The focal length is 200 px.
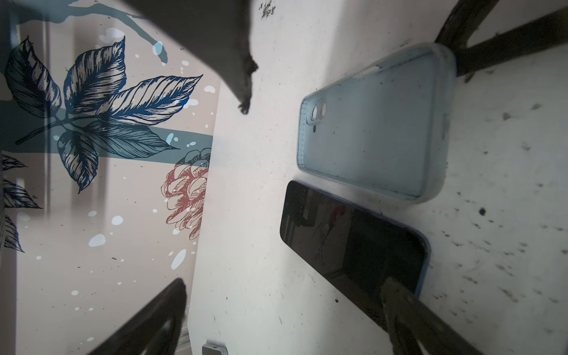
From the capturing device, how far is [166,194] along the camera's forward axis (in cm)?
55.0

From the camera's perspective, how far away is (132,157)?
49.1 cm

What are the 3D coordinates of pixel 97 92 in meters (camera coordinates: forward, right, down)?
(0.429, -0.399, -0.163)

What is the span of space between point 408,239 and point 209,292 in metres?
0.504

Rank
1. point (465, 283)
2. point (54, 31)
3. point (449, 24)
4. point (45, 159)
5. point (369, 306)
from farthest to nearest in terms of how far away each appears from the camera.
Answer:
1. point (45, 159)
2. point (54, 31)
3. point (369, 306)
4. point (465, 283)
5. point (449, 24)

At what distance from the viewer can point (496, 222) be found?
0.104 metres

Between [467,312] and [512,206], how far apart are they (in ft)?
0.193

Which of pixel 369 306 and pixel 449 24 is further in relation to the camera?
pixel 369 306

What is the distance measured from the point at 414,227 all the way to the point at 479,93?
8.3cm

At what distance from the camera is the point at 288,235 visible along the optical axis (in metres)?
0.234

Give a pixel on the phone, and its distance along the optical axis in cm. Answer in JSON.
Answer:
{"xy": [353, 243], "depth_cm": 16.6}

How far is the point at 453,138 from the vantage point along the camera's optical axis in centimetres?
12.1

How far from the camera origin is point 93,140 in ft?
1.464

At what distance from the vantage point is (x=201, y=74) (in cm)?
51.9

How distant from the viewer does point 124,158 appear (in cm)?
48.3

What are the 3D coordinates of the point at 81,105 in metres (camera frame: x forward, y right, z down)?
(0.423, -0.426, -0.134)

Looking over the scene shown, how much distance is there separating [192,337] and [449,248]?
0.734 meters

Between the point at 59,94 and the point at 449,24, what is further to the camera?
the point at 59,94

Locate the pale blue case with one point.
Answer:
(372, 129)
